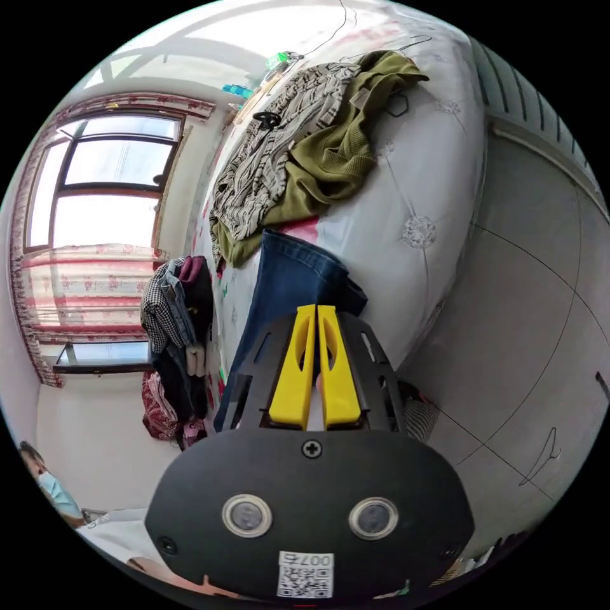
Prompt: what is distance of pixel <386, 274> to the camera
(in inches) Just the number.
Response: 5.9

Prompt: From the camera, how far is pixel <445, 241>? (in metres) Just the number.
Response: 0.119

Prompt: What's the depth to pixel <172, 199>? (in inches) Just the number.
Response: 42.4

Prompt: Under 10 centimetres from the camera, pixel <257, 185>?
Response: No

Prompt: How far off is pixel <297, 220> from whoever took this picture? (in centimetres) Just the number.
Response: 23.8

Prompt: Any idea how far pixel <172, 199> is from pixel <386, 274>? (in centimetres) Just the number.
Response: 176.9

